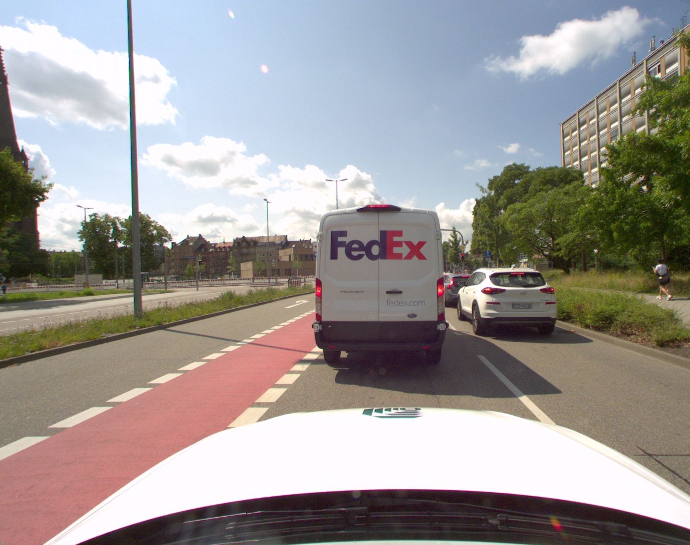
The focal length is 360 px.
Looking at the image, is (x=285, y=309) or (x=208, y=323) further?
(x=285, y=309)

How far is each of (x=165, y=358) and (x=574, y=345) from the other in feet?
26.3

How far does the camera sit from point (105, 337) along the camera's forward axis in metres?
8.84

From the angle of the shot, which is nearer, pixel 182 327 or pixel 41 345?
pixel 41 345

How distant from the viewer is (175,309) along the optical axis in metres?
13.1

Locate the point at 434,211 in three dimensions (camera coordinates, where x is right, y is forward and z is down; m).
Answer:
(1.40, 5.40, -0.94)

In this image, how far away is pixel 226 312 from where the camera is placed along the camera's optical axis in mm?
14394

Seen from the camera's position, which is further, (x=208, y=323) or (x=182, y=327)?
(x=208, y=323)

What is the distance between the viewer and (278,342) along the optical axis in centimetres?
820

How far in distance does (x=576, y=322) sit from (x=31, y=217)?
3312cm

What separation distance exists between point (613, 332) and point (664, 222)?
15.0 metres

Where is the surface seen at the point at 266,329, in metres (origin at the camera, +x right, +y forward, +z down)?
(-2.05, 10.04, 1.54)

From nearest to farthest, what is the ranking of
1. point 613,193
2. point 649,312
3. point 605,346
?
point 605,346 → point 649,312 → point 613,193

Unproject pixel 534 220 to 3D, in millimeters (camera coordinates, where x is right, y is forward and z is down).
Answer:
(17366, 30822, -4646)

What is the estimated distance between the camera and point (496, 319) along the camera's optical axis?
7.71 m

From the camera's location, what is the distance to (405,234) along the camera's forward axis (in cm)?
526

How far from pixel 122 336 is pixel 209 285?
55.0m

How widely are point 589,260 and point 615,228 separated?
41949 mm

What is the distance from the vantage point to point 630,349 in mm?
6244

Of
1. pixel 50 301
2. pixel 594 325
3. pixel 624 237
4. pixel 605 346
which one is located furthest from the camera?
pixel 50 301

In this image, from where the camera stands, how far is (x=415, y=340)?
16.9 ft

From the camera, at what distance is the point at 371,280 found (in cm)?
532

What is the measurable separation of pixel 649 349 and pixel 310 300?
16489 mm
